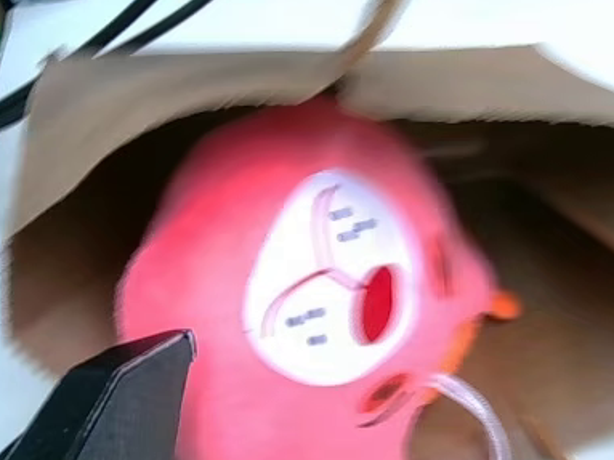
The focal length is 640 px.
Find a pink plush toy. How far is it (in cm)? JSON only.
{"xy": [303, 300], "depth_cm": 12.9}
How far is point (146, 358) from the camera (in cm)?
8.4
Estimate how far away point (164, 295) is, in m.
0.12
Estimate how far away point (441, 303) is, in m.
0.16
